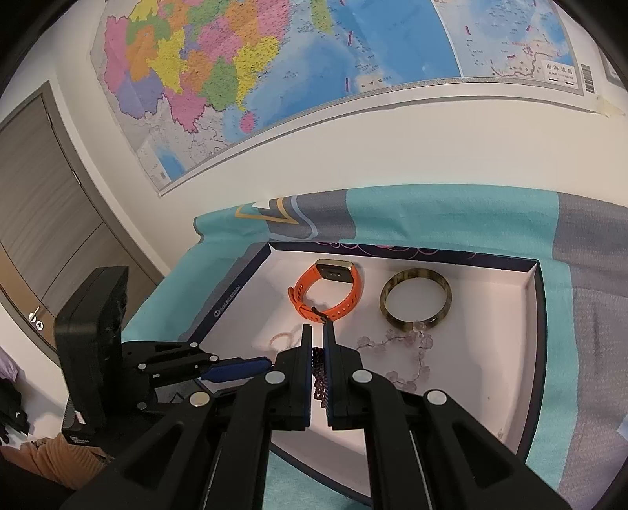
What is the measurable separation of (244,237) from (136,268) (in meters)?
1.159

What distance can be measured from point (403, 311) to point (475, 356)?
0.237 feet

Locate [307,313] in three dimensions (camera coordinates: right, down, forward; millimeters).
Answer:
(-7, 38, 214)

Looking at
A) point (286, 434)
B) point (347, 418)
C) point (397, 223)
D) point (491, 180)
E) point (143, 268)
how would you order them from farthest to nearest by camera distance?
1. point (143, 268)
2. point (397, 223)
3. point (491, 180)
4. point (286, 434)
5. point (347, 418)

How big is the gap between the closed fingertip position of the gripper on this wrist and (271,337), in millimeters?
114

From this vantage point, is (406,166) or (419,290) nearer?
(419,290)

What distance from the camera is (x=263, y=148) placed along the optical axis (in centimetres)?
31.5

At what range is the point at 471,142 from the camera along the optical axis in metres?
0.175

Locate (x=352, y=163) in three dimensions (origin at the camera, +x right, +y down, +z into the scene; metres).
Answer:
(0.045, -0.131, 0.269)

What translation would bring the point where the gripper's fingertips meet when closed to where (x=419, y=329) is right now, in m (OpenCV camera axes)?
(0.076, 0.007, 0.035)

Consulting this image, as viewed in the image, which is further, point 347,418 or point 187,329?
point 187,329

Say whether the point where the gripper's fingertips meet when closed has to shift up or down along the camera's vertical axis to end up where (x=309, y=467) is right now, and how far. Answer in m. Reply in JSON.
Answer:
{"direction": "down", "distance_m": 0.079}

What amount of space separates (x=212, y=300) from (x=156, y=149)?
17.17 inches

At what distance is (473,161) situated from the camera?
18.6 cm

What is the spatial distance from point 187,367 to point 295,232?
26.9 cm

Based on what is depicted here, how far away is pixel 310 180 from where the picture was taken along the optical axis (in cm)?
32.1

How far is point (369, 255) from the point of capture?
0.228 metres

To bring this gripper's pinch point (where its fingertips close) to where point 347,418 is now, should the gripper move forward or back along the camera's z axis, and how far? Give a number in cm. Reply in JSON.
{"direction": "back", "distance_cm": 6.4}

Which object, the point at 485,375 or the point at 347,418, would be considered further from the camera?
the point at 485,375

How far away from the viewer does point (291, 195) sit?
0.352m

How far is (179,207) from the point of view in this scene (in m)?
0.600

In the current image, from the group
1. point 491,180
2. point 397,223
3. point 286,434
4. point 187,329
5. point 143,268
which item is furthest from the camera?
point 143,268

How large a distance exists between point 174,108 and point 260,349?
0.447 meters

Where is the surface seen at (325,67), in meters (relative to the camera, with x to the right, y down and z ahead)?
(0.011, -0.215, 0.185)

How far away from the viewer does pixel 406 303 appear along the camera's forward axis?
19.4cm

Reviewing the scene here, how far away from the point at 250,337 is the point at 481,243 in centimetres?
27.0

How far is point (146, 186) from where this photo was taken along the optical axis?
0.621 meters
